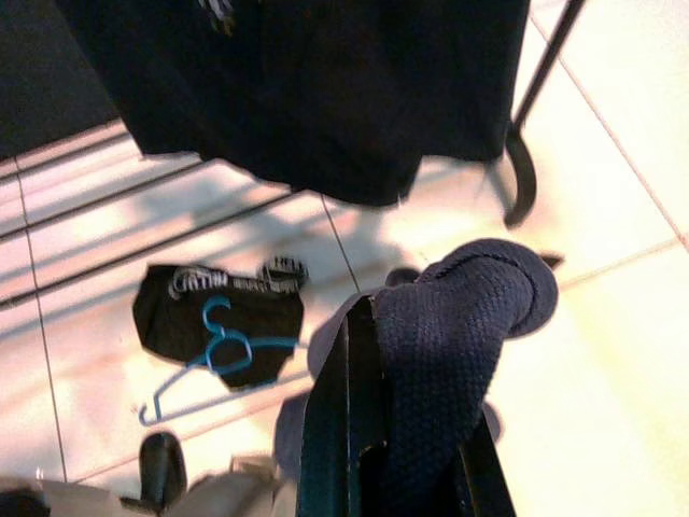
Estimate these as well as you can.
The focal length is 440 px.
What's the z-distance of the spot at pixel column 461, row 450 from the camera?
It's about 64 millimeters away.
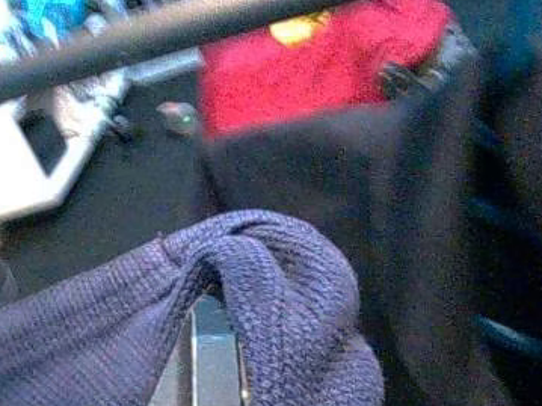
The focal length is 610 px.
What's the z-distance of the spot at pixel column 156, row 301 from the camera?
It's about 109 millimeters away.
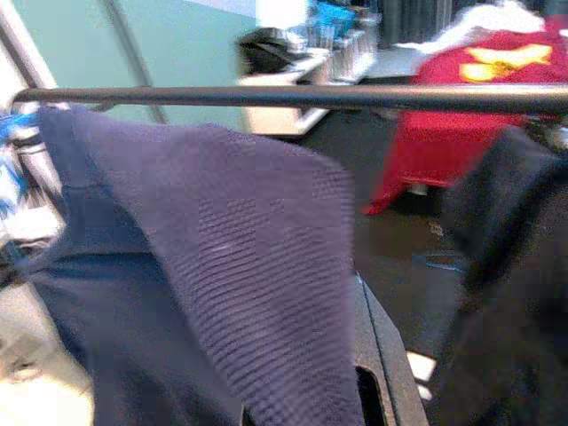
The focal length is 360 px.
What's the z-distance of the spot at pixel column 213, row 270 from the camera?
It's about 64 millimeters away.
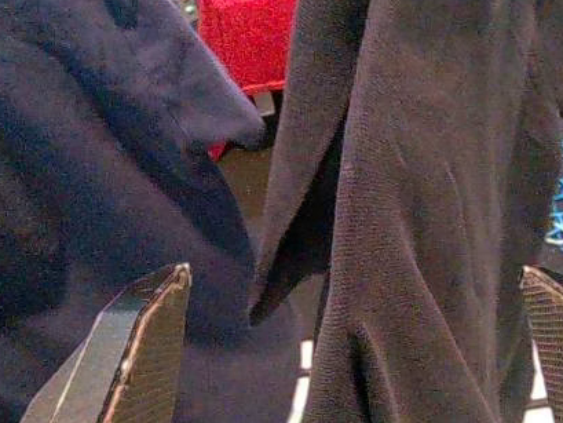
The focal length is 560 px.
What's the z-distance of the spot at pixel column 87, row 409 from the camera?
It's about 70 millimeters away.
